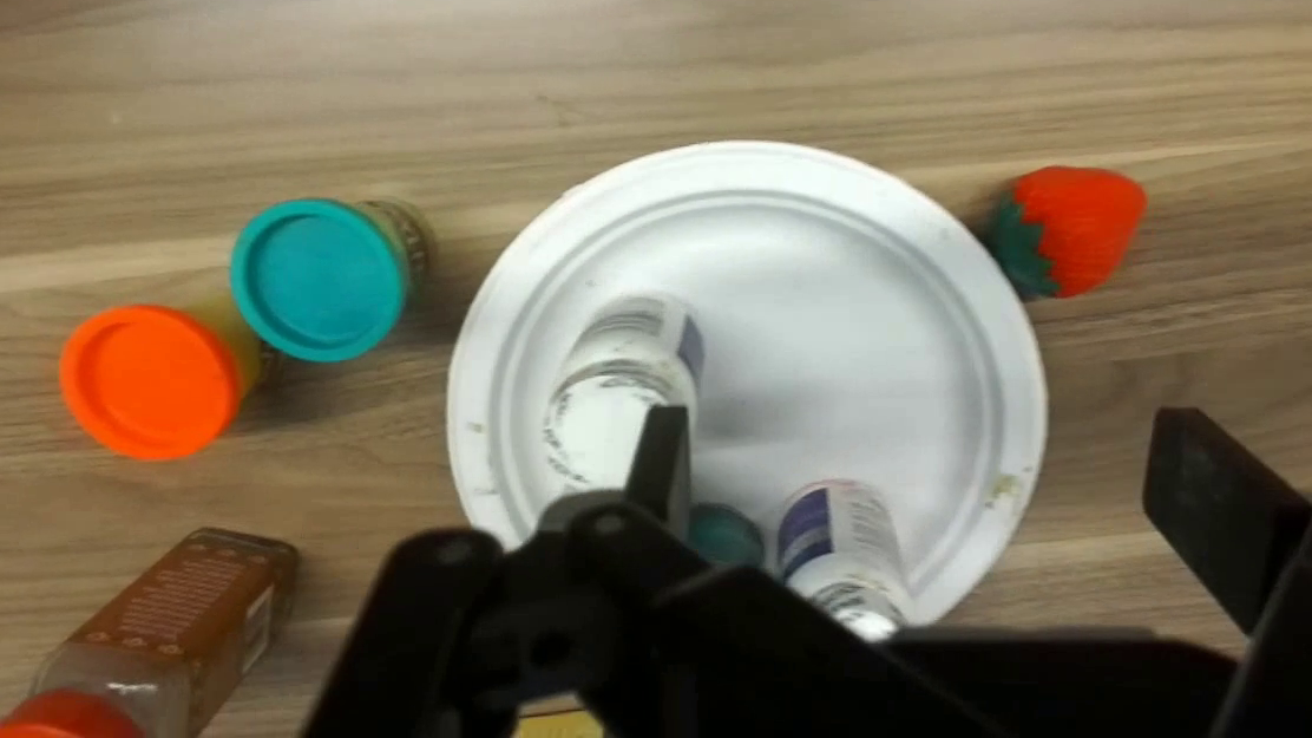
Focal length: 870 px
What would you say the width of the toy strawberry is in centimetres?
4.6 cm
